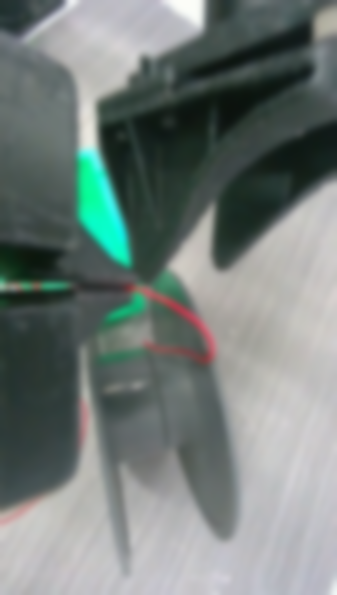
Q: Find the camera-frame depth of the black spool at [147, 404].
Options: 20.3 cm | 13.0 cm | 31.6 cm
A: 20.3 cm
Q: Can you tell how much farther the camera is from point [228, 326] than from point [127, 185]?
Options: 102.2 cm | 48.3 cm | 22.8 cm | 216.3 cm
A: 22.8 cm
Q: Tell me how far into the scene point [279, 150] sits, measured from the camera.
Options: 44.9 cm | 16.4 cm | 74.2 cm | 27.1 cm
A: 16.4 cm
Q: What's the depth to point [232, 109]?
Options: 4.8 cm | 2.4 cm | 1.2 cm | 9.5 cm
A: 9.5 cm
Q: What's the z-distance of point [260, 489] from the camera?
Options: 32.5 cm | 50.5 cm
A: 32.5 cm
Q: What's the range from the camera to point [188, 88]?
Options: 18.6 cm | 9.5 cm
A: 9.5 cm
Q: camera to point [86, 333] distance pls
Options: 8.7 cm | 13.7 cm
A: 8.7 cm
